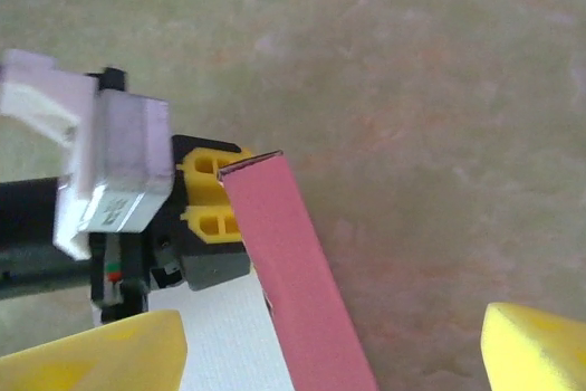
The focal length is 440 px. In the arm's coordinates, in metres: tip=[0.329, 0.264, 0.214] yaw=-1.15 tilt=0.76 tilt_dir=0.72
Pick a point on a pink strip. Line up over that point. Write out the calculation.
Pink strip: pixel (330, 374)
Where the gripper would land: (417, 296)
Offset right in the image: about -0.023 m
Offset up in the image: about -0.025 m
Image right, in the arm's axes = (cos(yaw), sin(yaw)) = (cos(-1.15), sin(-1.15)) = (0.408, -0.913)
Image up, in the arm's axes = (-sin(yaw), cos(yaw)) = (0.913, 0.408)
Move = offset right * image right + offset up * image up = -0.023 * (0.408, -0.913) + (-0.025) * (0.913, 0.408) = (-0.032, 0.011) m
New position = tip + move = (0.329, 0.264) + (-0.032, 0.011) = (0.297, 0.275) m
Distance to move = sqrt((-0.032)^2 + 0.011^2) = 0.034 m
Lined up already (within 0.02 m)? 0.034 >= 0.02, so no
